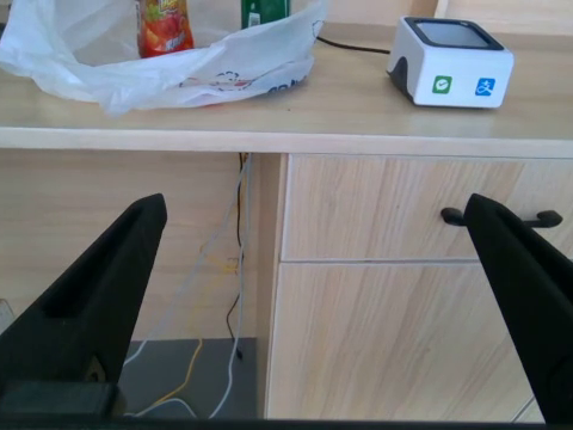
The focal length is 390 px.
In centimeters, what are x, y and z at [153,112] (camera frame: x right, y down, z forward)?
(-11.9, -9.1, 34.9)

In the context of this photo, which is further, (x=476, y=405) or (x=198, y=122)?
(x=476, y=405)

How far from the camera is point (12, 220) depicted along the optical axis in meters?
0.933

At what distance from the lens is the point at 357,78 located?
1.436 feet

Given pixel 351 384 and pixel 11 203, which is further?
pixel 11 203

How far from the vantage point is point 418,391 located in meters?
0.641

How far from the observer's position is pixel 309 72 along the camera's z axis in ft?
1.451

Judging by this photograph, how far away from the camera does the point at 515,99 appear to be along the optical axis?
0.414 meters

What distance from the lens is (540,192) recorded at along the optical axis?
39.6cm

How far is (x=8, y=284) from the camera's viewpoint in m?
1.079

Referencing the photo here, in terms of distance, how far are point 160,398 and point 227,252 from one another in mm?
467

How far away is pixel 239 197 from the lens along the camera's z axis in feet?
2.929

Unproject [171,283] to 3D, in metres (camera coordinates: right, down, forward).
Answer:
(-0.322, 0.194, 1.080)

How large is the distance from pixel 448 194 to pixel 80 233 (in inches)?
35.15

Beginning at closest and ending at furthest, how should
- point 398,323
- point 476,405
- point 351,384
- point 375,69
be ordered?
1. point 375,69
2. point 398,323
3. point 351,384
4. point 476,405

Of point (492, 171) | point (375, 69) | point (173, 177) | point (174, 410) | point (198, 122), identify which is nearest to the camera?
point (198, 122)

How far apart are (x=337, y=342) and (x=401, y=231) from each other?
20.1 cm

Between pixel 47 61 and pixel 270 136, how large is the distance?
174mm

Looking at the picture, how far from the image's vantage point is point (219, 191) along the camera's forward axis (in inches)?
35.18

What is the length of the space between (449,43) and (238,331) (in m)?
1.007

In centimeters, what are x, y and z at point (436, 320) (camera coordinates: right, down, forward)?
(20.7, 14.7, 53.0)

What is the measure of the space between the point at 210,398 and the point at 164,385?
141mm

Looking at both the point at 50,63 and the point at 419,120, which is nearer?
the point at 50,63
